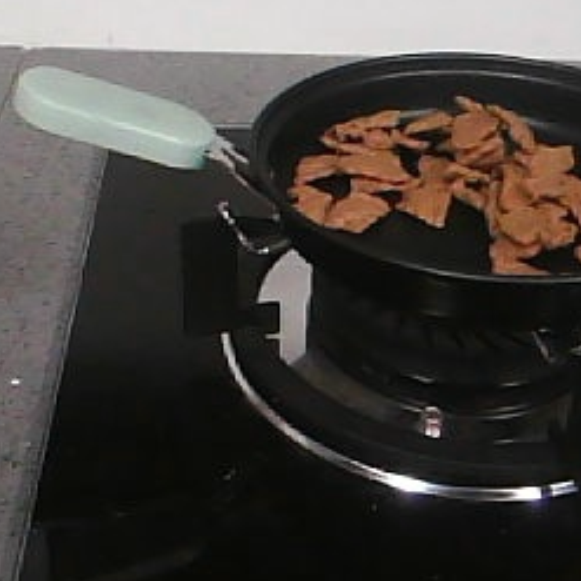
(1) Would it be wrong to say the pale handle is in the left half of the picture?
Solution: no
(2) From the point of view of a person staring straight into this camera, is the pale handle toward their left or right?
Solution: right
